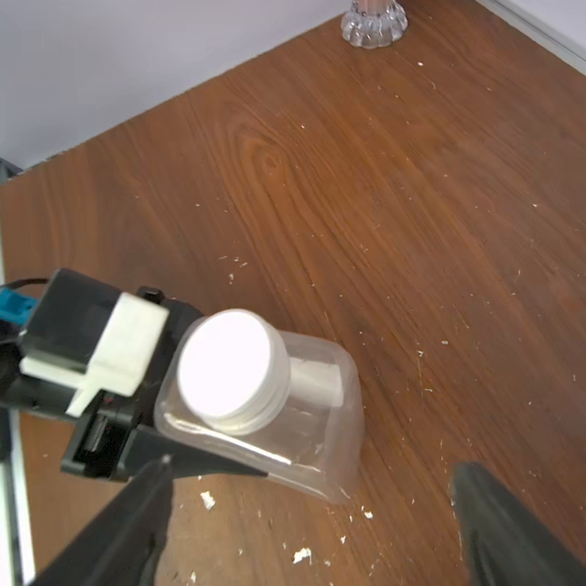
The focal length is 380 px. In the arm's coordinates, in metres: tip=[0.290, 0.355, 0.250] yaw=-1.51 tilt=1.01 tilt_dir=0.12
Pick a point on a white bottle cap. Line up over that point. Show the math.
White bottle cap: at (234, 358)
Spot straight below the gripper: (326, 503)
Gap right in the picture ≈ -0.027 m
Gap up in the picture ≈ 0.040 m
Picture right, in the arm's axes = (cos(yaw), sin(yaw)) = (cos(-1.51), sin(-1.51)) = (0.061, -0.998)
Picture up, in the arm's axes = (-sin(yaw), cos(yaw)) = (0.998, 0.061)
Move = gap right × picture right + gap up × picture up = -0.027 × (0.061, -0.998) + 0.040 × (0.998, 0.061) = (0.038, 0.029) m
Target = tip + move = (0.290, 0.355) + (0.038, 0.029) = (0.328, 0.384) m
Length of the move = √(0.038² + 0.029²) = 0.048 m
Lined up to begin with (within 0.02 m)? 0.048 ≥ 0.02, so no
